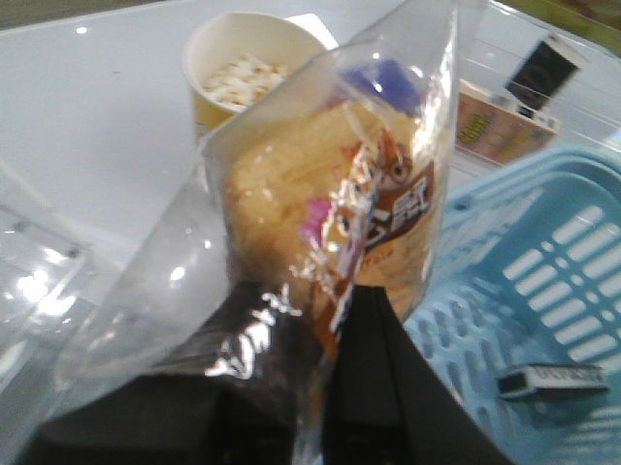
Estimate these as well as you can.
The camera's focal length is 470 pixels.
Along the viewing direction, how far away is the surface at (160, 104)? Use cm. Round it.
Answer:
57cm
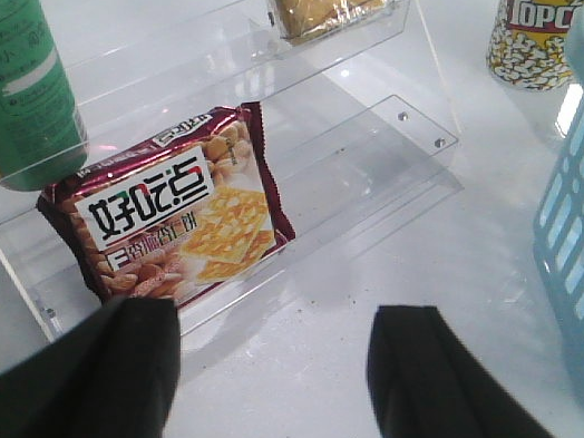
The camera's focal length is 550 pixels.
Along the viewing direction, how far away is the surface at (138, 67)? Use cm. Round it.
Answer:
58cm
